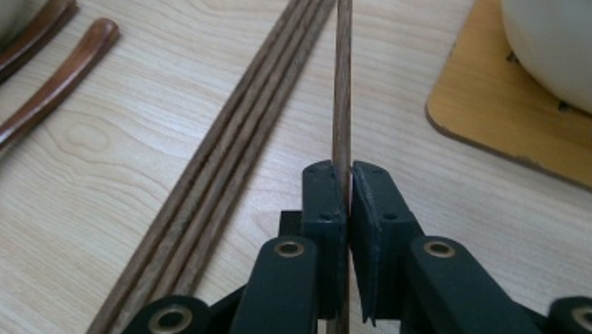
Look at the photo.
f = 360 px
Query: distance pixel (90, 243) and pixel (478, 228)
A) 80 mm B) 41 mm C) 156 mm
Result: C
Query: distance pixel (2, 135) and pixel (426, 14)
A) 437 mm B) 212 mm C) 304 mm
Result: B
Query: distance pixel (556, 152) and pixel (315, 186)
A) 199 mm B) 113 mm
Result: B
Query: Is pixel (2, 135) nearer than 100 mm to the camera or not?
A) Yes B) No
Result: B
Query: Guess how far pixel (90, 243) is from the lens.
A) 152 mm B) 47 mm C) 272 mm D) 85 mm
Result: A
